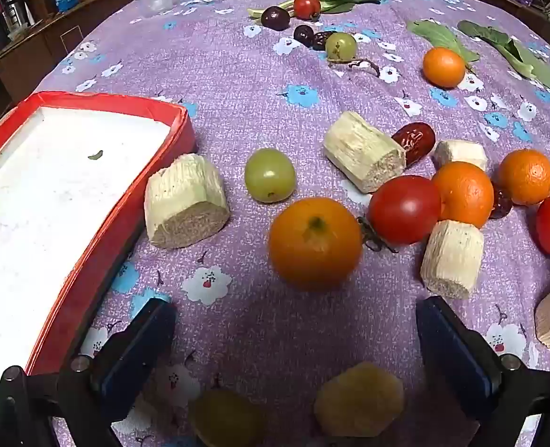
Prompt: Depth of the yellowish chunk seen at <359, 401> from the viewer?
Response: 7.6 cm from the camera.

Prompt: Depth-wise, which is further back, the green grape seen at <226, 422> or the spot at pixel <416, 268>?
Response: That would be the spot at pixel <416, 268>.

Prompt: Could you figure out which of the spot at pixel <409, 138> and the spot at pixel <299, 227> is farther away?
Response: The more distant is the spot at pixel <409, 138>.

Prompt: Order the spot at pixel <289, 280> and the spot at pixel <376, 85> by distance to the camera: which is closest?
Response: The nearer one is the spot at pixel <289, 280>.

Prompt: is the spot at pixel <341, 42> more distant from the lens than the spot at pixel <411, 183>
Reply YES or NO.
Response: YES.

Prompt: How far is it from the green grape seen at <226, 422> over to the yellowish chunk seen at <359, 401>?
Response: Straight line: 4.2 cm.

